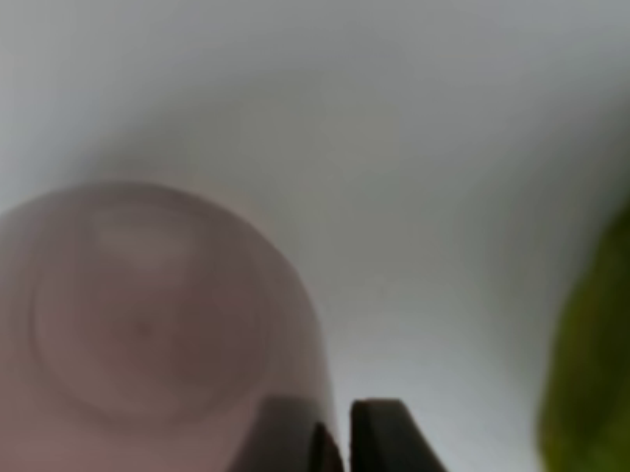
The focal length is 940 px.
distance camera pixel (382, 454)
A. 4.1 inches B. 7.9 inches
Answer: A
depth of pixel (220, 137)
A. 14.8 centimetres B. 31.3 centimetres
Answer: A
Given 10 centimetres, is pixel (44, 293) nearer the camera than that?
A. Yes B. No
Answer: B
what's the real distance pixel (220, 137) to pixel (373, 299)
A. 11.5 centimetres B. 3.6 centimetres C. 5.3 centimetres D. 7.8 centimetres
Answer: B
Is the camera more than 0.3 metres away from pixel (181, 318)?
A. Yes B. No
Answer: B
